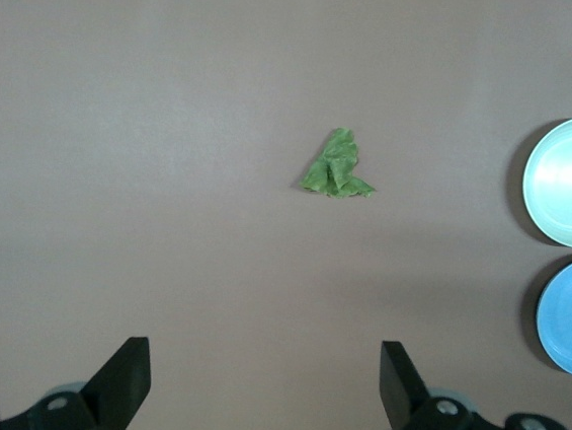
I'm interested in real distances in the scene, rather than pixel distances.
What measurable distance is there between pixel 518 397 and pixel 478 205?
12.61 inches

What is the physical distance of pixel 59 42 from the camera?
610 mm

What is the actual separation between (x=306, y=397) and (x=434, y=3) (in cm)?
64.9

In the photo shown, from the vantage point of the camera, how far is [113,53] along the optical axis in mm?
608

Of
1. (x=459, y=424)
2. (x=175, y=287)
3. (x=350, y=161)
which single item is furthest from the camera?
(x=175, y=287)

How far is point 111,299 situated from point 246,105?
0.381 meters

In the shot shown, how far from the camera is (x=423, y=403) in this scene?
0.364 ft

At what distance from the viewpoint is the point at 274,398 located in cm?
64.4

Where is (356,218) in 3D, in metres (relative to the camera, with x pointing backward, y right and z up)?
(-0.615, 0.111, -0.005)

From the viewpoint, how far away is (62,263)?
64.0 centimetres

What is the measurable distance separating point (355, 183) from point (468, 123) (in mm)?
197

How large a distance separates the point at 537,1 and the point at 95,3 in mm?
673

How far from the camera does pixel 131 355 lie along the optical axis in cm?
13.7

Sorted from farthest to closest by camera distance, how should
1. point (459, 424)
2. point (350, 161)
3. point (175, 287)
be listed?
point (175, 287) → point (350, 161) → point (459, 424)

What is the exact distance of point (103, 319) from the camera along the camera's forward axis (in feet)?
2.116

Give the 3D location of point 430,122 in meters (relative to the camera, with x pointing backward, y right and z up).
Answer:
(-0.598, 0.223, 0.143)

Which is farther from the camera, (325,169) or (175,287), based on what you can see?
(175,287)

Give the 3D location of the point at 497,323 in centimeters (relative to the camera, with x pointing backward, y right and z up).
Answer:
(-62.0, 33.8, -17.2)

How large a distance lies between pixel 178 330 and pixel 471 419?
600 mm

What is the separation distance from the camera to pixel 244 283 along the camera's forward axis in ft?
2.069

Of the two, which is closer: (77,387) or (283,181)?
(283,181)

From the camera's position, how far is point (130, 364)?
0.444 feet
